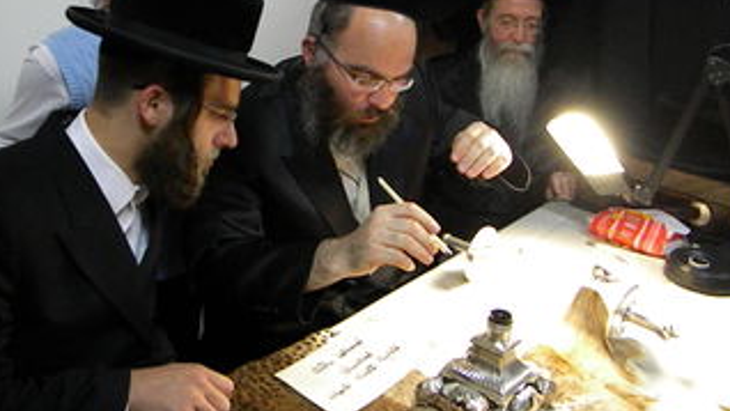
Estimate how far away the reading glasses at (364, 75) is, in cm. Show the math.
Edge pixels: (316, 45), (415, 79)
True size ~ 18.3 cm
Size in the image = sqrt((415 - 316)**2 + (79 - 45)**2) = 105 px
Focal length ~ 740 px
Distance = focal length * true size / size in the image = 740 * 18.3 / 105 = 129.0 cm
